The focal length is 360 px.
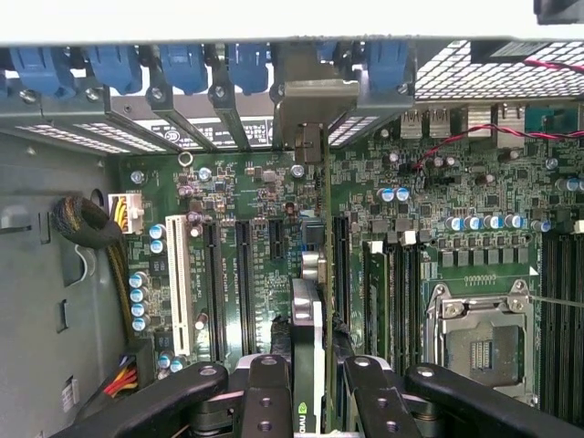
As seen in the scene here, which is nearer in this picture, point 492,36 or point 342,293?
point 492,36

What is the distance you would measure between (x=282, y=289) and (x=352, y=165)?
0.092 meters

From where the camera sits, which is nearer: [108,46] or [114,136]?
[108,46]

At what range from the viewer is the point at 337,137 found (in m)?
0.182

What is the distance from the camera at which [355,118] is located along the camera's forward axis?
139 mm

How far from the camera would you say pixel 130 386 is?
0.664 ft

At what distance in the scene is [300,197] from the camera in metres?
0.229

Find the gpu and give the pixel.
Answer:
(307, 338)

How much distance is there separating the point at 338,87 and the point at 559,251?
0.704 ft

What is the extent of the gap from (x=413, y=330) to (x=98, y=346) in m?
0.193

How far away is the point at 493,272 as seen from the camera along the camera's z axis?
0.240 meters

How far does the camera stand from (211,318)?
0.754 ft

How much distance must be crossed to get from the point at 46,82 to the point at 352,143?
0.541 ft

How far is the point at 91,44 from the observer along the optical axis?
0.077m

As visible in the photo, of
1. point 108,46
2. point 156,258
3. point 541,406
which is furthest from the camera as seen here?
point 541,406

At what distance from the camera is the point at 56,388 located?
6.34 inches

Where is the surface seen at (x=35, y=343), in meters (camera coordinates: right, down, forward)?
(-0.107, 0.050, 0.149)

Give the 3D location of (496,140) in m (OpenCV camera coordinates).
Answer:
(0.118, -0.047, 0.205)
